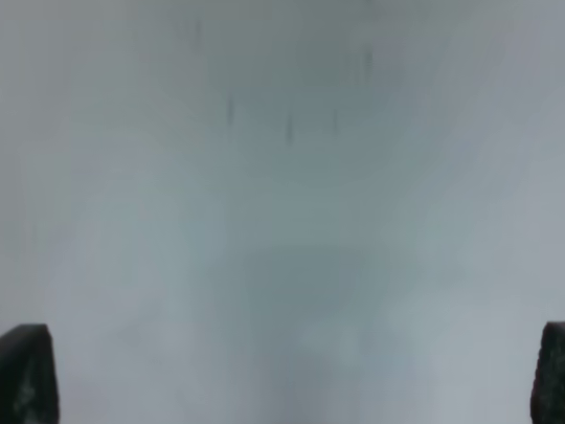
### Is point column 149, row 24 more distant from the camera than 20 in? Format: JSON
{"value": false}

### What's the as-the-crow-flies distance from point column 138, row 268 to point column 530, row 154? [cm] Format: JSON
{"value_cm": 20.6}

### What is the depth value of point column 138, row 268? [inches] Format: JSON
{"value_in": 13.0}

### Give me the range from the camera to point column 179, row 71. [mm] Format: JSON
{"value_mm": 307}

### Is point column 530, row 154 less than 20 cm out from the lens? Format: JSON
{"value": false}

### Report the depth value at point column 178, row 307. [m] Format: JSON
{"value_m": 0.337}

